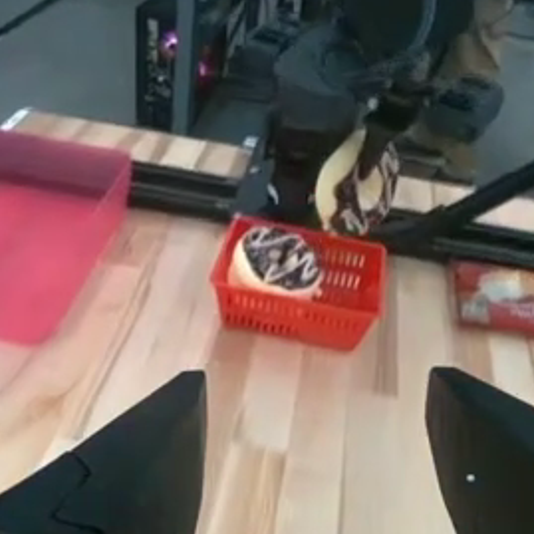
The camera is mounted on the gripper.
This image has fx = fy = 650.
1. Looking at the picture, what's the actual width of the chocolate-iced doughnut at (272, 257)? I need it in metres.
0.081 metres.
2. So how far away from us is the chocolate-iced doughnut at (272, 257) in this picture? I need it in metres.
0.586 metres.
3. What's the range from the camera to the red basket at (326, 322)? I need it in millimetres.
583 millimetres.
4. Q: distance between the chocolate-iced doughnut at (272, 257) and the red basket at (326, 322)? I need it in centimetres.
7.7 centimetres.
